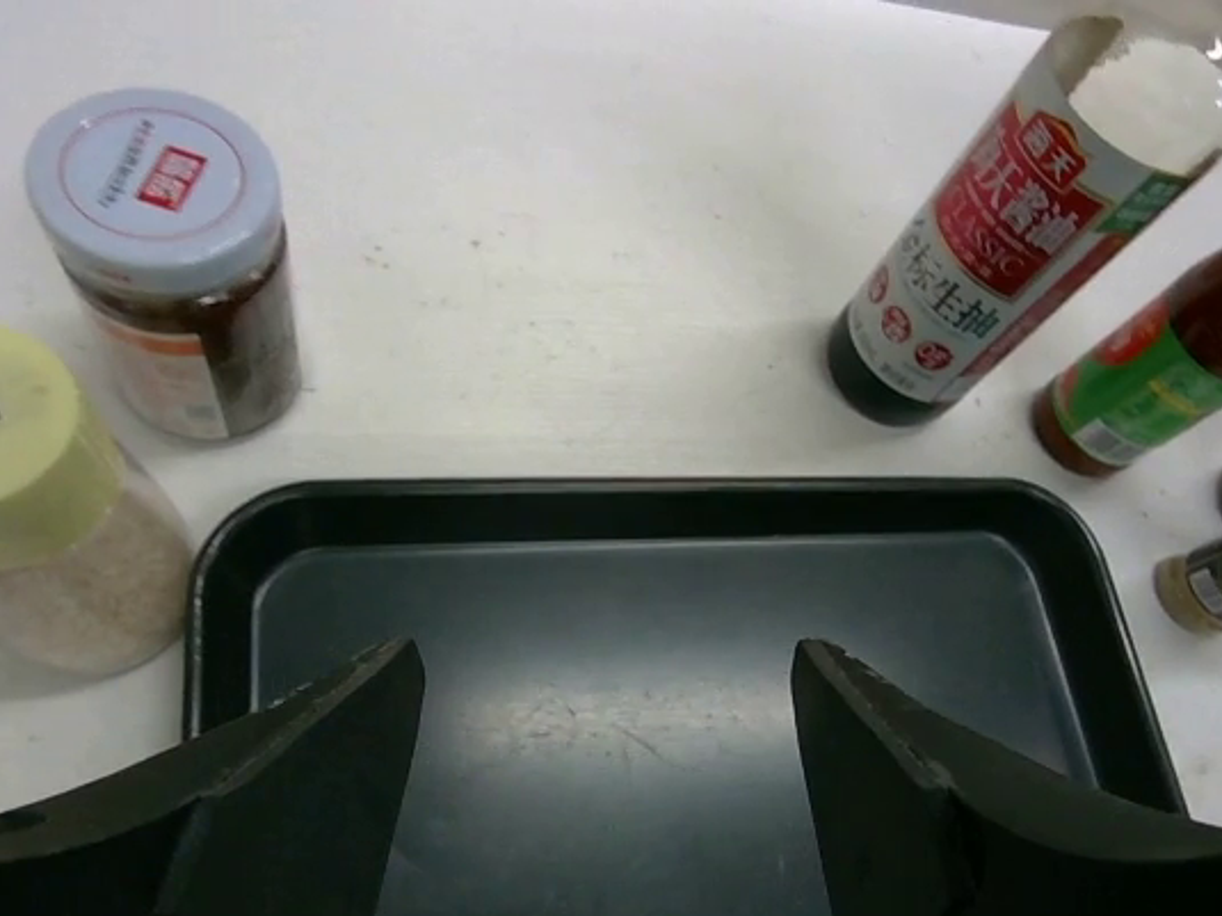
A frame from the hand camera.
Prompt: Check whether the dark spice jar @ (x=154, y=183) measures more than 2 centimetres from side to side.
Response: yes

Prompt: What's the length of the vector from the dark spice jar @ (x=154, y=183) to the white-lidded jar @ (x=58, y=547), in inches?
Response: Close to 3.9 inches.

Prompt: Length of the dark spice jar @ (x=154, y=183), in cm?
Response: Around 10.7 centimetres, longest side.

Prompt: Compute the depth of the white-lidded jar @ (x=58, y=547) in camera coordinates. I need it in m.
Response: 0.207 metres, roughly.

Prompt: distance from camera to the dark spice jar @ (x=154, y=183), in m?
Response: The depth is 0.232 metres.

